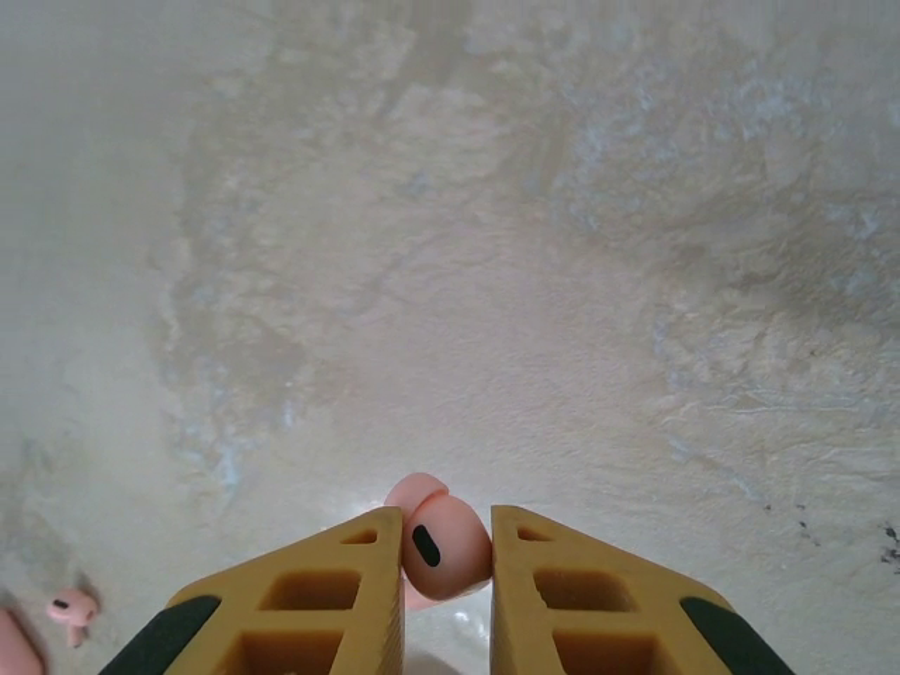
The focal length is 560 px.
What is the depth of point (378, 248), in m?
0.185
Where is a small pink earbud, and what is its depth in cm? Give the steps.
Position in the image: (447, 546)
Opposite edges: (428, 474), (453, 598)
Size in pixels = √((453 - 428)² + (598 - 474)²) = 126 px
Actual size ≈ 2.0 cm
Depth = focal length × actual size / size in pixels = 560 × 2.0 / 126 = 8.9 cm
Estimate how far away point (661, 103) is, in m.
0.141
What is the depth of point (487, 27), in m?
0.161
